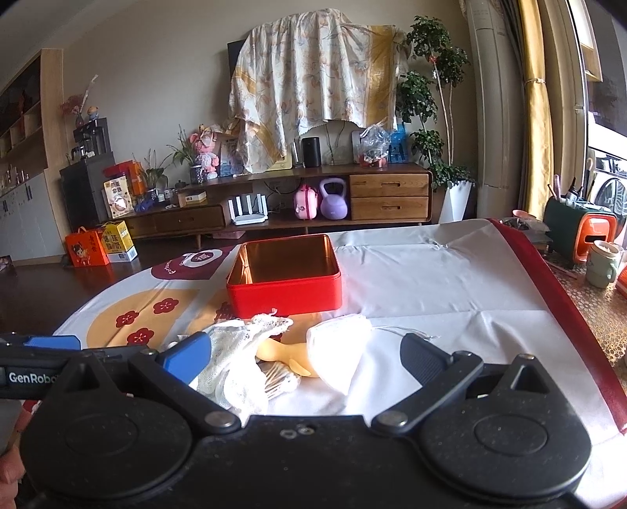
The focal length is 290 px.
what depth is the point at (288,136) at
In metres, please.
about 1.804 m
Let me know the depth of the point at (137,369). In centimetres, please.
about 7.5 cm
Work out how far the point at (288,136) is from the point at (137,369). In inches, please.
about 76.8 in
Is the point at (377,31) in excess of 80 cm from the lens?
yes
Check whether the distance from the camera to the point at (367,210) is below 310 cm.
yes
